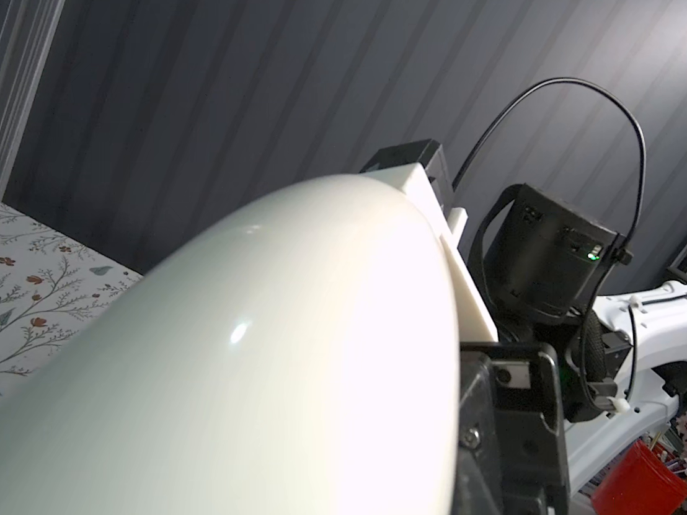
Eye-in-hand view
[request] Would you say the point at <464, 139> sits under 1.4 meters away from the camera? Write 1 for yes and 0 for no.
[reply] 1
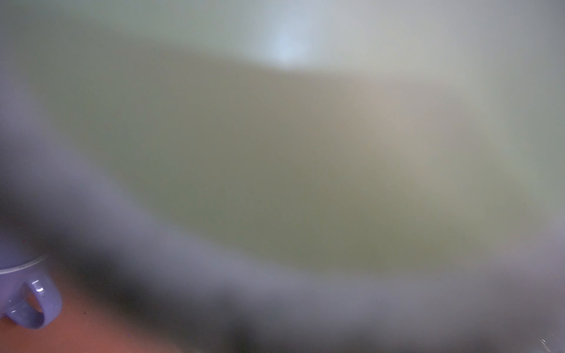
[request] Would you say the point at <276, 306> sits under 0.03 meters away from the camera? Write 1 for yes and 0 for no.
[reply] 0
